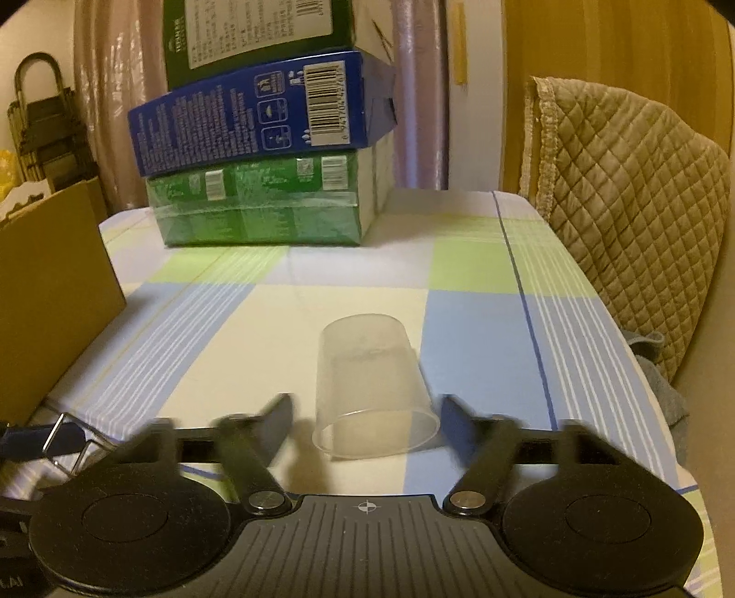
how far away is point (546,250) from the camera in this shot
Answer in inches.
Point (546,250) sits about 12.3 in away.
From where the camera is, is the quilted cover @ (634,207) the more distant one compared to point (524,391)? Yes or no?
Yes
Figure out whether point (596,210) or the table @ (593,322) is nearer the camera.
That would be the table @ (593,322).
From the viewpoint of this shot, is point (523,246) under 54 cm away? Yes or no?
Yes
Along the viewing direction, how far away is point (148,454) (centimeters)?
Somewhere near 6.8 cm.
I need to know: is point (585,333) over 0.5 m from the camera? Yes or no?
No
